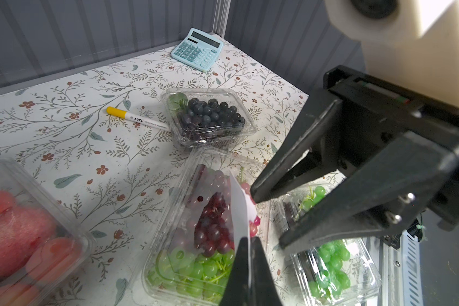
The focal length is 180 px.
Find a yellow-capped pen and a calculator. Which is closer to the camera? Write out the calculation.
Yellow-capped pen: at (129, 116), depth: about 38.0 cm
Calculator: at (198, 49), depth: about 59.5 cm
Depths: 38.0 < 59.5
Answer: yellow-capped pen
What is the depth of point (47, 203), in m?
0.258
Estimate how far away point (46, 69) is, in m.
0.405
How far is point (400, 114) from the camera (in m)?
0.089
